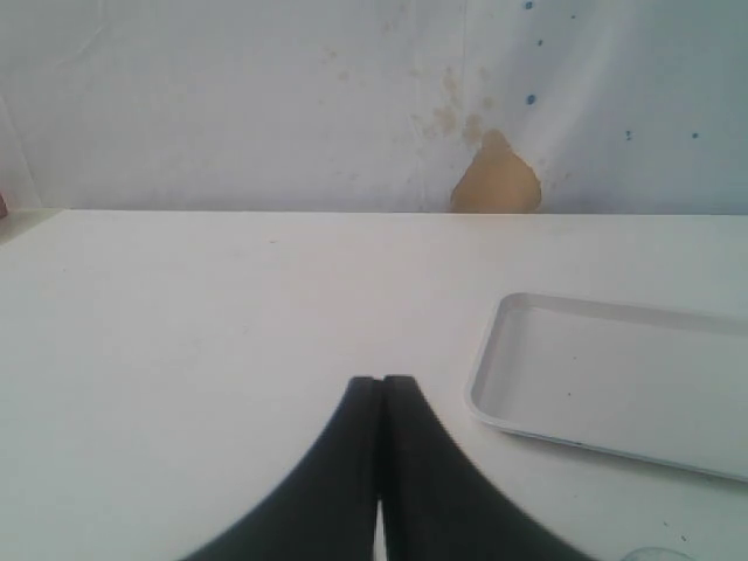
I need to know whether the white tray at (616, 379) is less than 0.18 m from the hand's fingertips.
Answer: No.
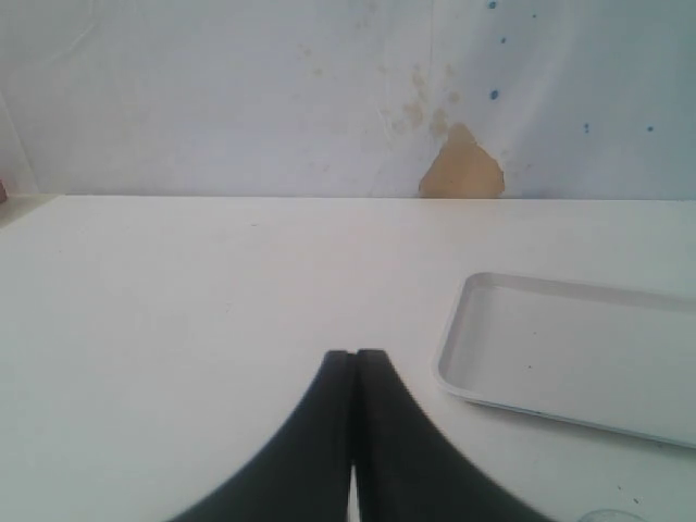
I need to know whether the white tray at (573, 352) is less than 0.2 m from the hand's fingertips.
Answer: No.
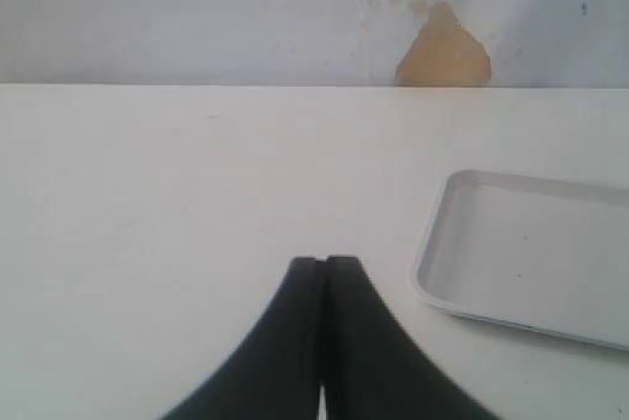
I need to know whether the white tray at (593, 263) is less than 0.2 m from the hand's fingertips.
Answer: No.
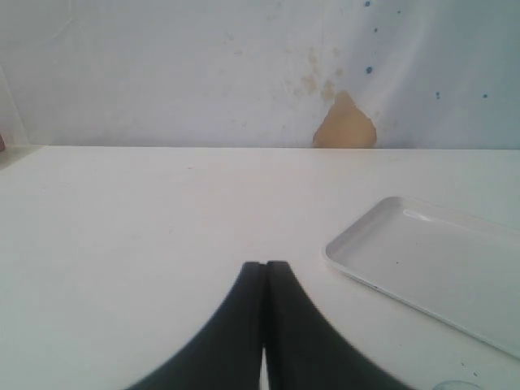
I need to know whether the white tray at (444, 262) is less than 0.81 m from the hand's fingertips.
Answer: Yes.
